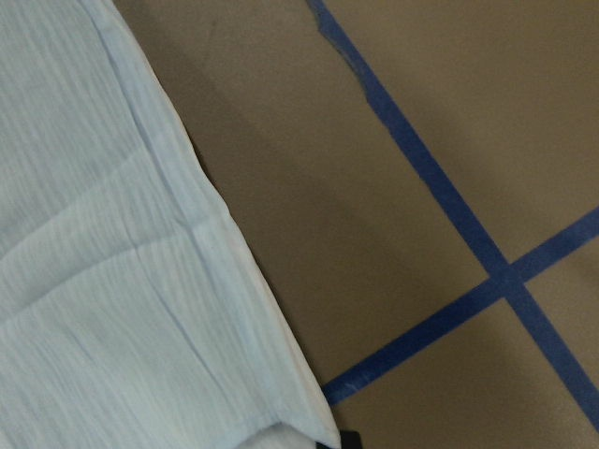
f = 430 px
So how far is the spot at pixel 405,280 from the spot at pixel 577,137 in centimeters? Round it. Between the spot at pixel 405,280 and the spot at pixel 577,137, the distance is 10 centimeters.
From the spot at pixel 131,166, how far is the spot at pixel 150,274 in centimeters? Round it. The Euclidean distance from the spot at pixel 131,166 to the spot at pixel 150,274 measures 5 centimeters.
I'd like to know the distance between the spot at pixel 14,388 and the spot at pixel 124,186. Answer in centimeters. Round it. A string stretched from the spot at pixel 14,388 to the spot at pixel 124,186 would measure 11 centimeters.
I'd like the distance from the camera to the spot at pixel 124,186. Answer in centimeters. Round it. Seen from the camera, the spot at pixel 124,186 lies at a depth of 21 centimeters.
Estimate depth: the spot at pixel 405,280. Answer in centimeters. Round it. The scene depth at the spot at pixel 405,280 is 19 centimeters.
